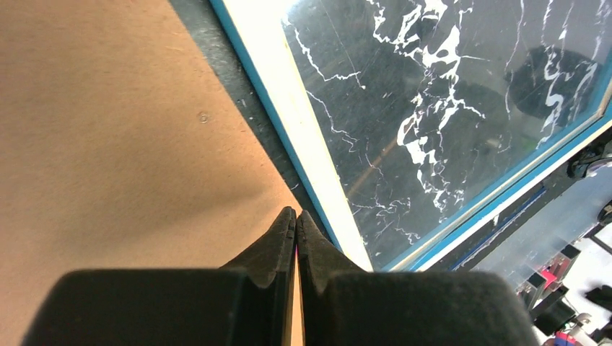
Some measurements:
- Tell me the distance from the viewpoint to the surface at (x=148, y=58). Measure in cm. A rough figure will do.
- 11 cm.
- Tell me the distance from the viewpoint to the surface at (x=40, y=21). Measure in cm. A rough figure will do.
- 9 cm.
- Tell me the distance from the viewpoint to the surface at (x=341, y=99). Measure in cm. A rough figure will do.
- 16 cm.
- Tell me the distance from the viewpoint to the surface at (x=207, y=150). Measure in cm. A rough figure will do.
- 14 cm.
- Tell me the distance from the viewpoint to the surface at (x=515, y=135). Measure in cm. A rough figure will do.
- 28 cm.
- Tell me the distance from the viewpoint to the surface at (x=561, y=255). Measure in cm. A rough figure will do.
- 74 cm.
